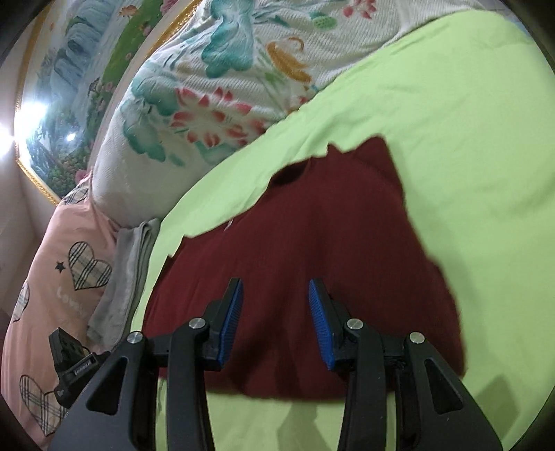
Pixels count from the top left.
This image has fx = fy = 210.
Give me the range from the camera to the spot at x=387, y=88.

Roughly 23.3 cm.

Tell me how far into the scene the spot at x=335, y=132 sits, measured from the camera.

Close to 27.5 cm.

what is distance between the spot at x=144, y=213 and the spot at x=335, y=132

Close to 66.7 cm.

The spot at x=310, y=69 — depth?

The spot at x=310, y=69 sits about 35.1 cm away.

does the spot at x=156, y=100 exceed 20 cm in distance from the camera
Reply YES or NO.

YES

